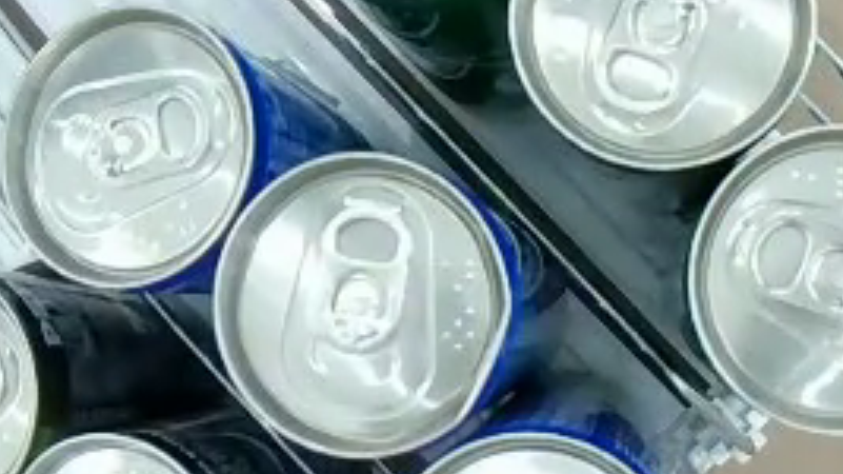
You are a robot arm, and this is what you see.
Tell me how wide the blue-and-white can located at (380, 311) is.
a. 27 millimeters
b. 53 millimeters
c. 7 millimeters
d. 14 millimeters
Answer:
b
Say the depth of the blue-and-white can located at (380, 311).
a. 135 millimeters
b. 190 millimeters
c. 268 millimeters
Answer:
b
